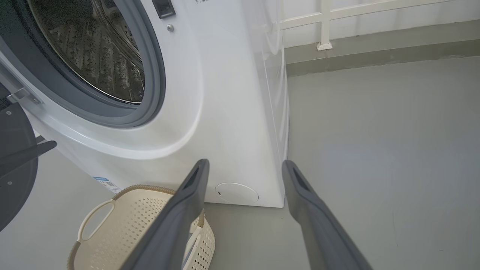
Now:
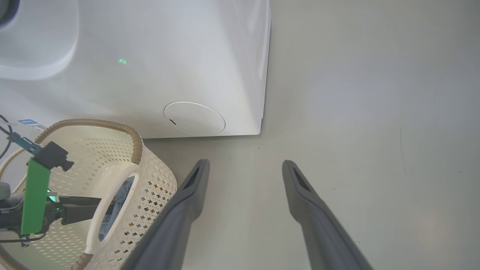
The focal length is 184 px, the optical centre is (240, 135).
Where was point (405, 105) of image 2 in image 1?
[395, 192]
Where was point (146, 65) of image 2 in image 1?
[217, 162]
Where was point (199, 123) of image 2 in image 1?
[239, 196]
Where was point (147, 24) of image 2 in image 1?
[228, 146]
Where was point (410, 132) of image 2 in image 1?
[399, 215]
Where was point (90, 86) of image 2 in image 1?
[172, 167]
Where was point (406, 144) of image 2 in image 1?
[397, 224]
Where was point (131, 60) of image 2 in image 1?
[209, 158]
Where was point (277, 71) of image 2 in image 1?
[295, 154]
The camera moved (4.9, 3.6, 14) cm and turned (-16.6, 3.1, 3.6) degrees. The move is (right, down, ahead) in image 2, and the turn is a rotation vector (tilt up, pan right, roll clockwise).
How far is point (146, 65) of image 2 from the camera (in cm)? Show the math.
In image 1: (217, 162)
Lens distortion: small
Without the rotation = (217, 162) rotated by (16.6, -3.1, -3.6) degrees = (207, 110)
Parallax in x = 207 - 146 = 61 px
Pixels from centre = 207 - 240 = -33 px
Depth = (focal length · move right - pixels from centre · move ahead) / parallax = (184 · 4.9 - (-33) · 14) / 61 = (901.6 - (-462)) / 61 = 1363.6 / 61 = 22.4 cm
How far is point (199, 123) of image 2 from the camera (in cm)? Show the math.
In image 1: (239, 196)
Lens distortion: small
Without the rotation = (239, 196) rotated by (16.6, -3.1, -3.6) degrees = (231, 141)
Parallax in x = 231 - 199 = 32 px
Pixels from centre = 231 - 240 = -9 px
Depth = (focal length · move right - pixels from centre · move ahead) / parallax = (184 · 4.9 - (-9) · 14) / 32 = (901.6 - (-126)) / 32 = 1027.6 / 32 = 32.1 cm
